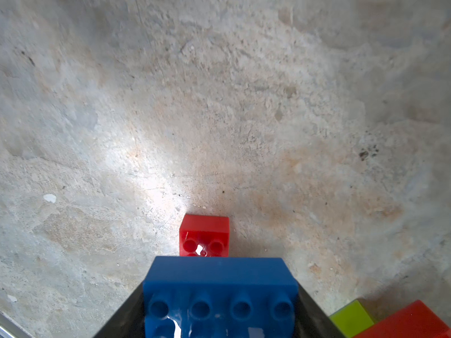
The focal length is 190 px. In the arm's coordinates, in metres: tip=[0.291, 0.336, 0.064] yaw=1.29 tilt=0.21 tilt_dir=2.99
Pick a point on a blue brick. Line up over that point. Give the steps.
Blue brick: pixel (222, 297)
Spot straight below the gripper: (218, 255)
Gap right in the picture ≈ 0.003 m
Gap up in the picture ≈ 0.016 m, ignoring height (the point only appears below the landing spot because of the viewpoint)
Picture right, in the arm's axes = (cos(yaw), sin(yaw)) = (cos(1.29), sin(1.29)) = (0.277, 0.961)
Picture up, in the arm's axes = (-sin(yaw), cos(yaw)) = (-0.961, 0.277)
Move = gap right × picture right + gap up × picture up = 0.003 × (0.277, 0.961) + 0.016 × (-0.961, 0.277) = (-0.015, 0.007) m
Target = tip + move = (0.291, 0.336) + (-0.015, 0.007) = (0.276, 0.343) m
Distance to move = √((-0.015)² + 0.007²) = 0.017 m
Lined up to begin with (within 0.02 m)? 0.017 < 0.02, so yes
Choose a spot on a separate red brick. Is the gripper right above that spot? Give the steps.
Separate red brick: pixel (203, 230)
Spot straight below the gripper: (218, 255)
Gap right in the picture ≈ -0.009 m
Gap up in the picture ≈ 0.014 m
Picture right, in the arm's axes = (cos(yaw), sin(yaw)) = (cos(1.29), sin(1.29)) = (0.277, 0.961)
Picture up, in the arm's axes = (-sin(yaw), cos(yaw)) = (-0.961, 0.277)
Move = gap right × picture right + gap up × picture up = -0.009 × (0.277, 0.961) + 0.014 × (-0.961, 0.277) = (-0.016, -0.005) m
Target = tip + move = (0.291, 0.336) + (-0.016, -0.005) = (0.275, 0.331) m
Distance to move = √((-0.016)² + (-0.005)²) = 0.017 m
Lined up (within 0.02 m)? 0.017 < 0.02, so yes
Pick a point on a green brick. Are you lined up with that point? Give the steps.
Green brick: pixel (352, 319)
Spot straight below the gripper: (218, 255)
Gap right in the picture ≈ 0.102 m
Gap up in the picture ≈ -0.059 m
Picture right, in the arm's axes = (cos(yaw), sin(yaw)) = (cos(1.29), sin(1.29)) = (0.277, 0.961)
Picture up, in the arm's axes = (-sin(yaw), cos(yaw)) = (-0.961, 0.277)
Move = gap right × picture right + gap up × picture up = 0.102 × (0.277, 0.961) + (-0.059) × (-0.961, 0.277) = (0.085, 0.082) m
Target = tip + move = (0.291, 0.336) + (0.085, 0.082) = (0.376, 0.418) m
Distance to move = √(0.085² + 0.082²) = 0.118 m
Lined up (within 0.02 m)? 0.118 ≥ 0.02, so no
